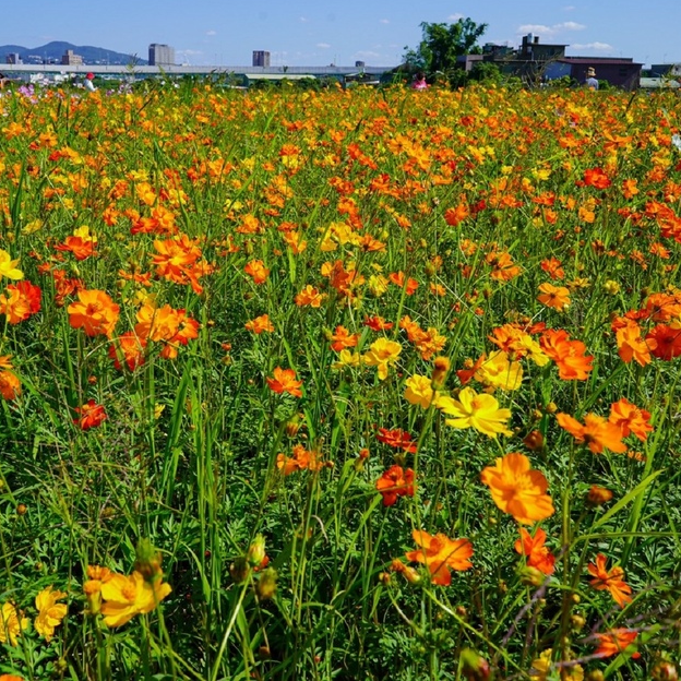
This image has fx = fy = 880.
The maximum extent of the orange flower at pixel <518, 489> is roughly fifty-four millimetres.
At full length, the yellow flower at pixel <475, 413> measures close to sixty-one millimetres.
